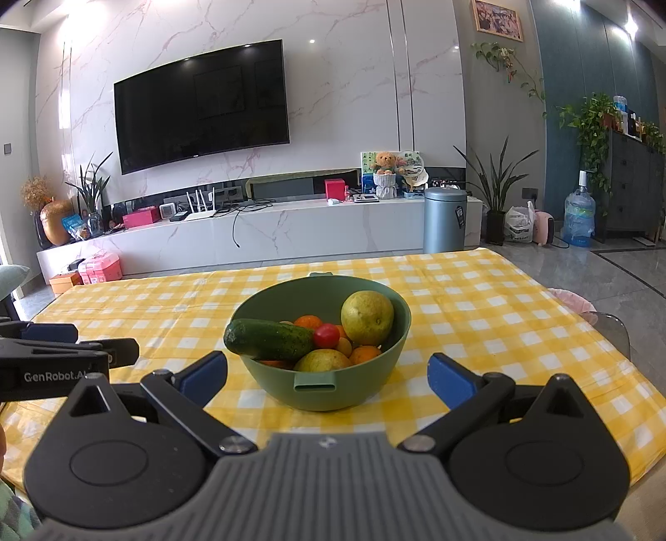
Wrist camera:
Quick check: width of the large yellow-green citrus at (367, 317), in mm? Number only. 60
Can you see whether the yellow checked tablecloth at (167, 308) or the green bowl at (375, 366) is farther from the camera? yellow checked tablecloth
Which of these two is further from the camera: the low marble cabinet at (291, 233), the small red tomato at (327, 335)? low marble cabinet
With the gripper opened to 20 mm, will the cucumber at (269, 339) fit between the fingers? Yes or no? No
The large yellow-green citrus at (367, 317) — depth, in mm? Number only. 332
